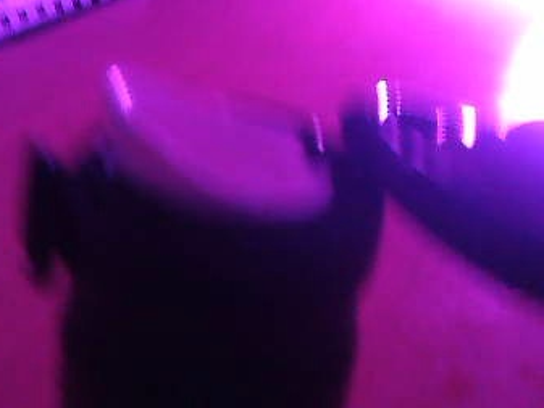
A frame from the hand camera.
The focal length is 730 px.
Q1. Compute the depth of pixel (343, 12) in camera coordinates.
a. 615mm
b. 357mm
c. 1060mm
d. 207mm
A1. c.

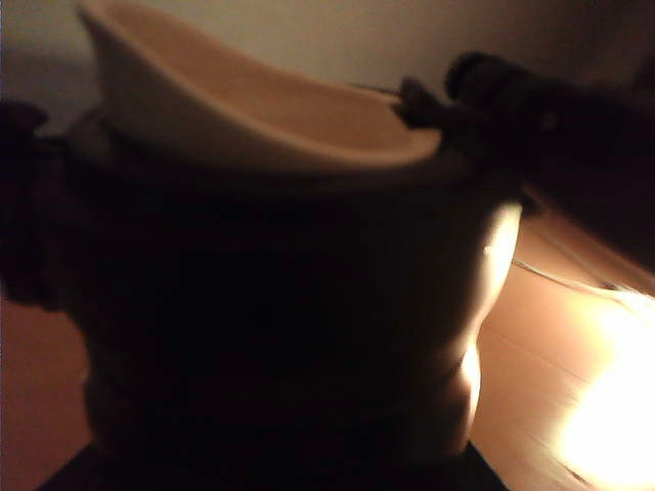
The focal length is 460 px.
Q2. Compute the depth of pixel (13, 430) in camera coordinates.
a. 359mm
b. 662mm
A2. a.

